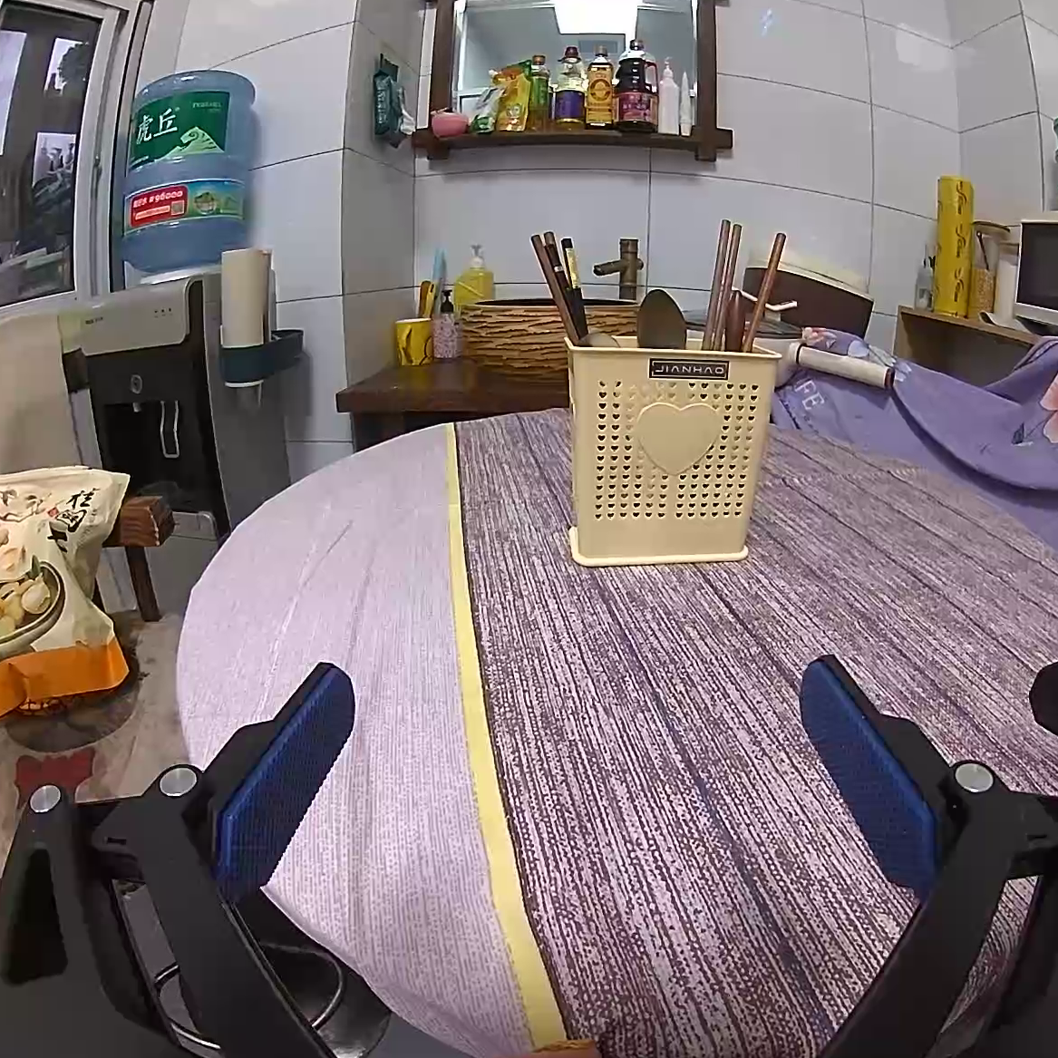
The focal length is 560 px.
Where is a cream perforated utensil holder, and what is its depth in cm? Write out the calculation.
Position in the image: (667, 423)
Edges: (572, 451), (763, 450)
Size in pixels = sqrt((763 - 572)^2 + (451 - 450)^2) = 191 px
Physical size ≈ 13.3 cm
Depth = focal length * physical size / size in pixels = 560 * 13.3 / 191 = 39.0 cm
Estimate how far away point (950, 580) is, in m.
0.366
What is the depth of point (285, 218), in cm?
88.5
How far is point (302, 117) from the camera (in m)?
0.799
